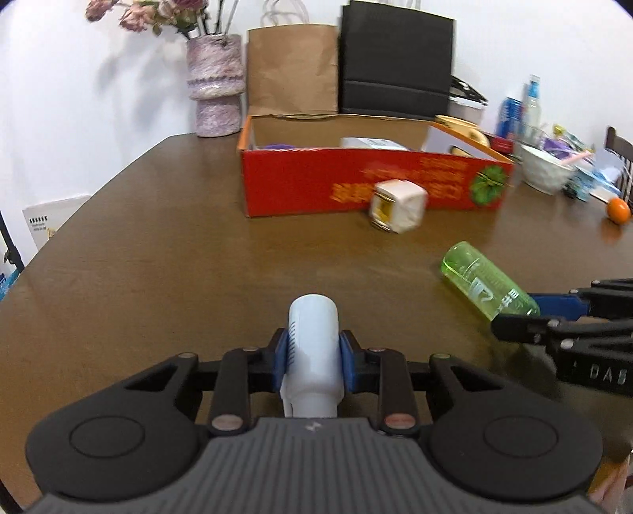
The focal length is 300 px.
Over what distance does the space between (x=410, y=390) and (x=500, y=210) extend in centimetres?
36.2

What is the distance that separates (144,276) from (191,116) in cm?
60.4

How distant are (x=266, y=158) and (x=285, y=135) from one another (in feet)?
0.744

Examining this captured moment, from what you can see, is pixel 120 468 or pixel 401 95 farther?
pixel 401 95

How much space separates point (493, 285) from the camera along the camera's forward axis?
0.576 feet

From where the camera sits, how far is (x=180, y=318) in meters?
0.183

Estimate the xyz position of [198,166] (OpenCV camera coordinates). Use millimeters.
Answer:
(-185, -155, 426)

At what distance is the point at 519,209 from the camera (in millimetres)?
349

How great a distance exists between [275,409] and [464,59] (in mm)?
865

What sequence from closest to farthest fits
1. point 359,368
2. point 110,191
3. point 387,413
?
point 387,413 < point 359,368 < point 110,191

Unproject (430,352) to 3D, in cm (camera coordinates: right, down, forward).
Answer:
(7.1, 5.4, 16.6)

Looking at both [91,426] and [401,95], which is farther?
[401,95]

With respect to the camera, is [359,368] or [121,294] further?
[121,294]

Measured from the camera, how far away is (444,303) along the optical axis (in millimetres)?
200

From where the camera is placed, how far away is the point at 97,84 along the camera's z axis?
0.531 metres

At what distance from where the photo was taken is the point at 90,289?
0.651 feet

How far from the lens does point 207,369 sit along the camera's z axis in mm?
92

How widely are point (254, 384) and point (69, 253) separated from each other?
0.943 feet

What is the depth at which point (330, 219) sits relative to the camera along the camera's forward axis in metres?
0.288

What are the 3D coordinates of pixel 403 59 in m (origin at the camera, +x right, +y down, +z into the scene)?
(0.189, -0.435, 0.499)

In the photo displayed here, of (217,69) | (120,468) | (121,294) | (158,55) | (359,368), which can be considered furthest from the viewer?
(158,55)

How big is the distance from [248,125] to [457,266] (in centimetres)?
30.8

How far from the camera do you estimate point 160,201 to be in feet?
1.072
